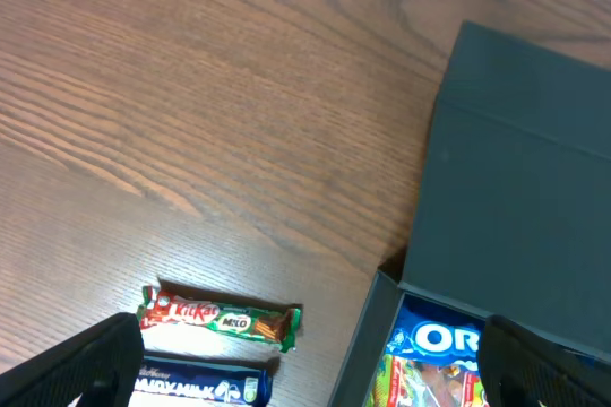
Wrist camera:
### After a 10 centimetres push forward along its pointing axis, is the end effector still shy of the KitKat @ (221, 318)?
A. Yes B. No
A. Yes

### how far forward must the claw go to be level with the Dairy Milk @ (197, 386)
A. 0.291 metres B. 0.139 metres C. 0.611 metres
B. 0.139 metres

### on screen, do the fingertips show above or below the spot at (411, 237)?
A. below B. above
A. below

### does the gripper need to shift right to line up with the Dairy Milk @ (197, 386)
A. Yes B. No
B. No

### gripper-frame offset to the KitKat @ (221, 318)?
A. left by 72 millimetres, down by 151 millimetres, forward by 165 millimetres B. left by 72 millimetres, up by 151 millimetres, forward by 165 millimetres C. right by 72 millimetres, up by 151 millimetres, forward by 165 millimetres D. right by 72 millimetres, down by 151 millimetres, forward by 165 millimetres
A. left by 72 millimetres, down by 151 millimetres, forward by 165 millimetres

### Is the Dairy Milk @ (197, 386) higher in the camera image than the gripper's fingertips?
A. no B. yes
A. no

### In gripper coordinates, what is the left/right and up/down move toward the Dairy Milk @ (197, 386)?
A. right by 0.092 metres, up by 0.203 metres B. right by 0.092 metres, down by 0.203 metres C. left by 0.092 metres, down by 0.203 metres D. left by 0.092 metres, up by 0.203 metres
C. left by 0.092 metres, down by 0.203 metres

